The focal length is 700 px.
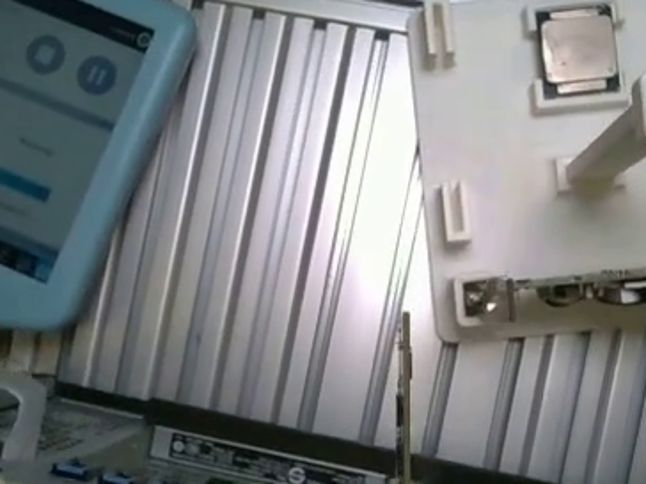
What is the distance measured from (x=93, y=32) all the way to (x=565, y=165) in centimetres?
29.4

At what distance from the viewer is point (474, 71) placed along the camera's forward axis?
0.44 meters

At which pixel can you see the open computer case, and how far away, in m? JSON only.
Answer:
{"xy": [217, 460], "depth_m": 0.414}

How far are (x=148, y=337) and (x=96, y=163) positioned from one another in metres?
0.11

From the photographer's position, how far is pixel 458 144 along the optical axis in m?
0.43

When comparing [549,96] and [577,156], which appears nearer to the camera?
[577,156]

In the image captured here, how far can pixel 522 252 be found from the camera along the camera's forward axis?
0.42 meters

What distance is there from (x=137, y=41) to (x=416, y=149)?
180mm

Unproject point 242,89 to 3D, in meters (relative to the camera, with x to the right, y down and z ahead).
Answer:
(-0.051, -0.096, 0.462)

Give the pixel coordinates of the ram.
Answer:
(407, 449)

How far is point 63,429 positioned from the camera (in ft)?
1.20

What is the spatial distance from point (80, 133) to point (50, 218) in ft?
0.18

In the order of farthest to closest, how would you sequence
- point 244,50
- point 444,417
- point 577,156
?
point 244,50
point 444,417
point 577,156

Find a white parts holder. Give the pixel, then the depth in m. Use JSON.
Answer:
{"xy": [499, 148], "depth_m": 0.430}

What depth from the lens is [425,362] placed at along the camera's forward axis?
427 mm

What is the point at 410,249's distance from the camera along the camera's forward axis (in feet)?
1.43

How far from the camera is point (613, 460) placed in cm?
40.8

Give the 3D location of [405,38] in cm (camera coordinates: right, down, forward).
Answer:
(5.3, -12.8, 45.3)

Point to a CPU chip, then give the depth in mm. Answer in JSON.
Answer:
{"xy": [577, 48], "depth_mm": 419}

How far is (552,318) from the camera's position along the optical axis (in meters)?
0.41
